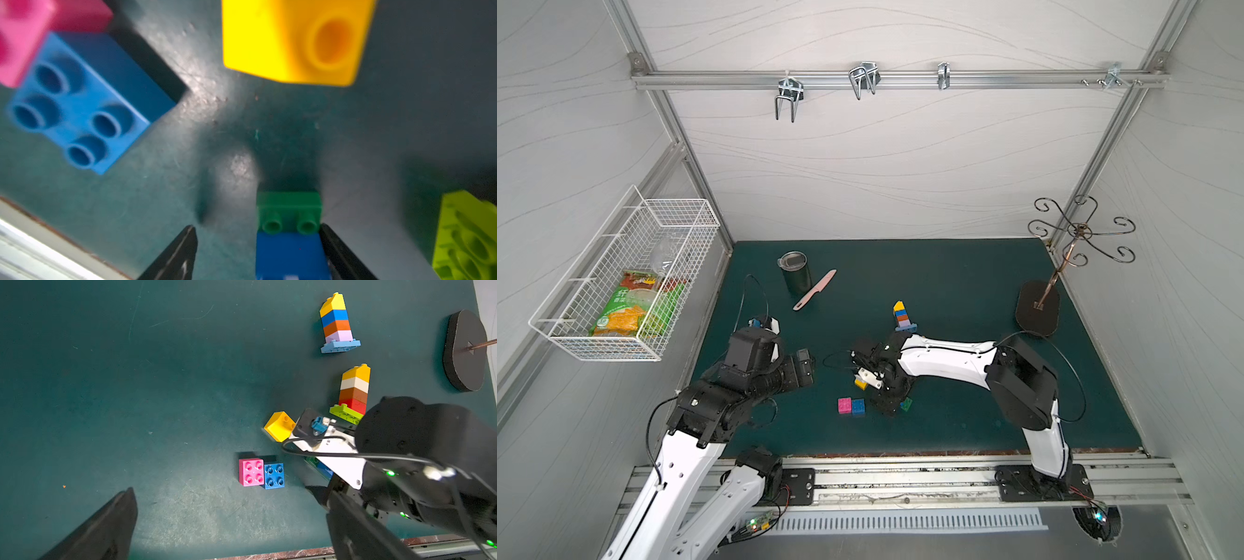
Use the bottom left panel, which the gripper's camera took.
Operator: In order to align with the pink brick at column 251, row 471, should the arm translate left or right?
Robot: right
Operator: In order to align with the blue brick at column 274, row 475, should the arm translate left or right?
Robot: right
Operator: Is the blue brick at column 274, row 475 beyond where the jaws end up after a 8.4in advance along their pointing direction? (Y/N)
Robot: N
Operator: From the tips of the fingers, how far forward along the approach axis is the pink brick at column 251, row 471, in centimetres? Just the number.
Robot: 14.6
